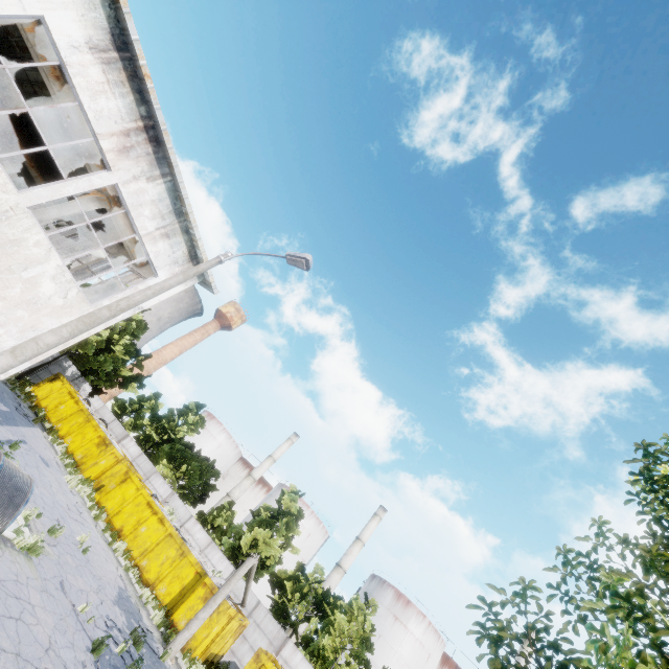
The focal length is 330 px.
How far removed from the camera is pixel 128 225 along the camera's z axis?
14.7 metres

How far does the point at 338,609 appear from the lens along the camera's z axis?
2695 centimetres

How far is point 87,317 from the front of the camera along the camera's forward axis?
8.21 meters

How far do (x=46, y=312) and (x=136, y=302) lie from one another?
200 inches

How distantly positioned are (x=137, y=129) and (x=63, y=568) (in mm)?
15105

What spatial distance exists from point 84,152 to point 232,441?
64656 millimetres

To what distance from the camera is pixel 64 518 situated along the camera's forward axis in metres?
14.9

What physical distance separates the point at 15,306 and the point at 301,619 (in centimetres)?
2957

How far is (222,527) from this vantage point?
37750 mm

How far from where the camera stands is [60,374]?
29953 millimetres

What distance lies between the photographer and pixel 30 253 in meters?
10.3

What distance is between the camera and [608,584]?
503 centimetres

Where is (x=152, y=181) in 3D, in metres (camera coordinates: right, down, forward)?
(-6.57, -5.52, 12.05)

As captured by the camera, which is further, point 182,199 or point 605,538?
point 182,199

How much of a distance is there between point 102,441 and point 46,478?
8645 millimetres

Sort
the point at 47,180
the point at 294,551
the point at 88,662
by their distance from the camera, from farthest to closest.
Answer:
the point at 294,551
the point at 47,180
the point at 88,662

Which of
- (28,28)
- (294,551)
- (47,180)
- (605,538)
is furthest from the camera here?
(294,551)

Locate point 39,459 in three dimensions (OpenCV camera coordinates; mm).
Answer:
(-15808, 6687, 17906)

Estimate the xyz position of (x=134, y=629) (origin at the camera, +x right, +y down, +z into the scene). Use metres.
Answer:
(-7.47, 11.01, 12.48)

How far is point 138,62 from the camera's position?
33.0ft

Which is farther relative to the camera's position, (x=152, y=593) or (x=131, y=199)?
(x=152, y=593)

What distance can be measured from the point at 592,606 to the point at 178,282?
10.9m

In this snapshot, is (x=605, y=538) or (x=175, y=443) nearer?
(x=605, y=538)
